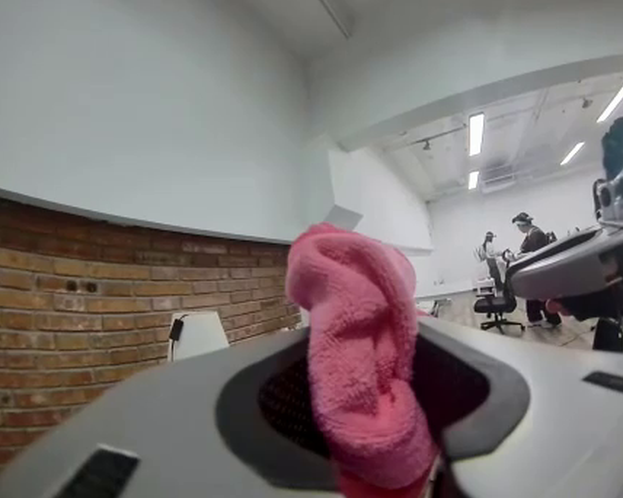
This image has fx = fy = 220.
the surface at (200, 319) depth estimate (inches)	25
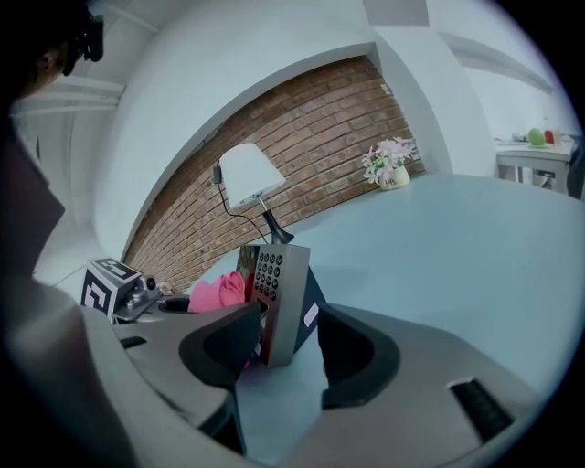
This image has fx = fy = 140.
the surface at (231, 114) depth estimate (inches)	21
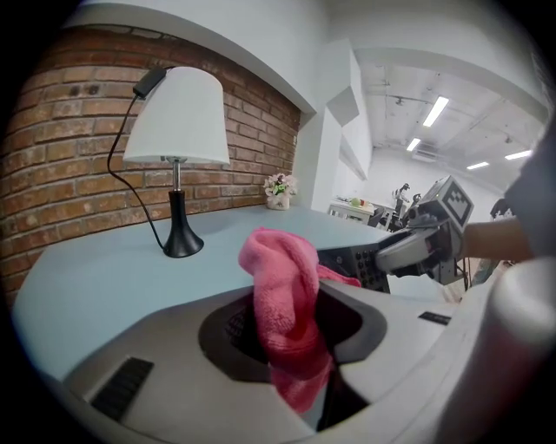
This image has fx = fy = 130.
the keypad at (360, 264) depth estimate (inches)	6
